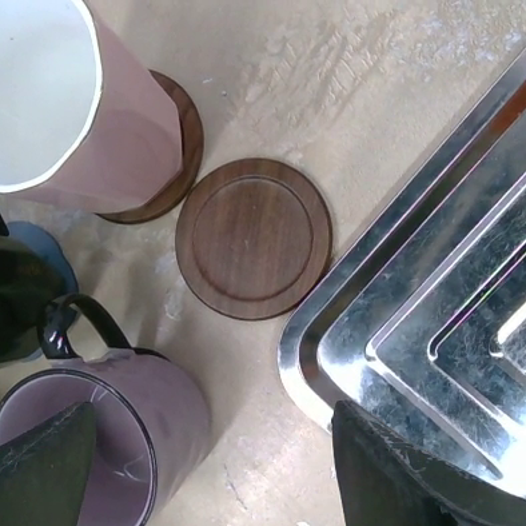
Query: To check whether a tray fits between them, you run a ruler from the pinkish-white mug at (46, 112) toward the greyish-purple cup. Which way in the picture does it point, right or left?
Result: right
Query: From the camera's view, is it untrue that the pinkish-white mug is not to the left of the greyish-purple cup?
Result: yes
Query: If you pan a magnifier downward starting at the photo's top edge, which of the greyish-purple cup or the pinkish-white mug does it pass over first?
Result: the pinkish-white mug
